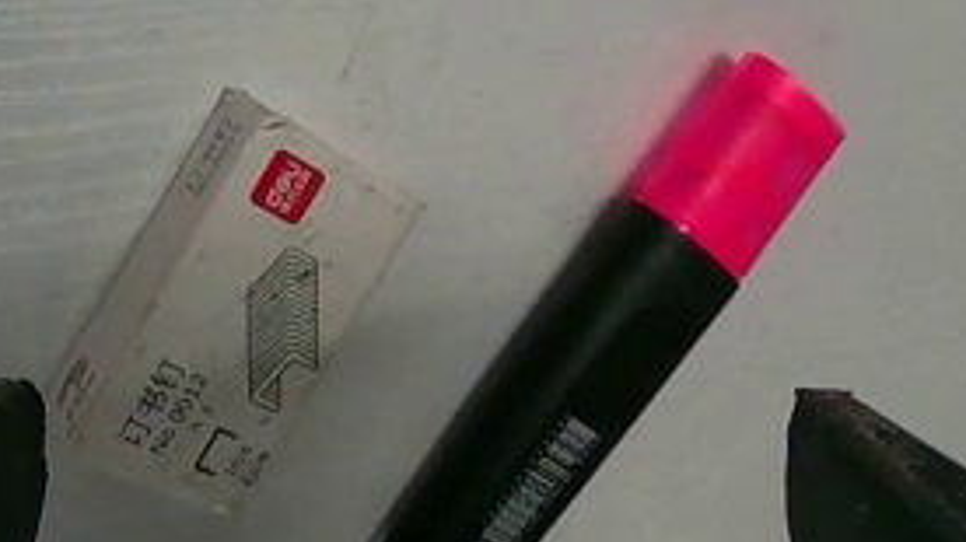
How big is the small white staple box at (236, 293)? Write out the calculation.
Physical size ≈ 5.3 cm
Edge pixels: (130, 474), (324, 146)
Size in the image = √((324 − 130)² + (474 − 146)²) = 381 px
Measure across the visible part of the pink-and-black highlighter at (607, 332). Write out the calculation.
Physical size ≈ 2.5 cm
Edge pixels: (550, 288), (667, 378)
Size in the image = √((667 − 550)² + (378 − 288)²) = 148 px
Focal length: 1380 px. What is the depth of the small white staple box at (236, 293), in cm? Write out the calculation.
Distance from the camera = focal length × physical size ÷ size in the image = 1380 × 5.3 ÷ 381 = 19.2 cm
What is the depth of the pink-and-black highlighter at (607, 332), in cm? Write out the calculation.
Distance from the camera = focal length × physical size ÷ size in the image = 1380 × 2.5 ÷ 148 = 23.3 cm
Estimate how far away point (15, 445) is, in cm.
14.2
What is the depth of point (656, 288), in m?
0.227
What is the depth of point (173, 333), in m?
0.186
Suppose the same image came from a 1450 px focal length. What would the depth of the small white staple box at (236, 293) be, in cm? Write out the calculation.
Distance from the camera = focal length × physical size ÷ size in the image = 1450 × 5.3 ÷ 381 = 20.2 cm
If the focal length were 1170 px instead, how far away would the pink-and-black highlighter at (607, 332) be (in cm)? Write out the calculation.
Distance from the camera = focal length × physical size ÷ size in the image = 1170 × 2.5 ÷ 148 = 19.8 cm
